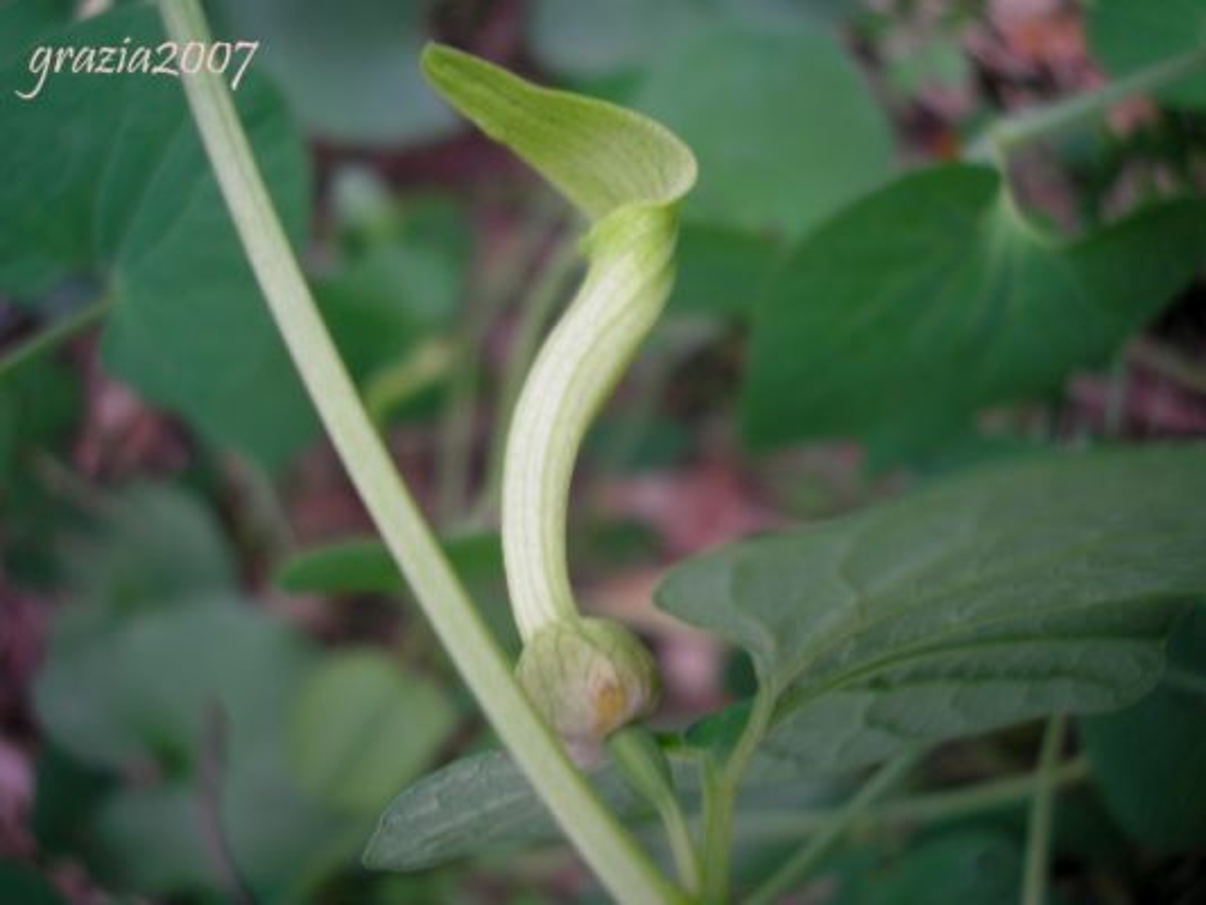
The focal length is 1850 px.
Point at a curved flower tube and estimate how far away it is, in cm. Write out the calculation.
Location: (573, 372)
Endpoints: (573, 100), (580, 745)
Size in pixels = sqrt((580 - 573)^2 + (745 - 100)^2) = 645 px
Physical size: about 2.8 cm
Depth = focal length * physical size / size in pixels = 1850 * 2.8 / 645 = 8.0 cm
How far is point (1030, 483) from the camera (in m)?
0.07
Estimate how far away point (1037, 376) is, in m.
0.12
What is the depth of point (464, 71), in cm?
7.9
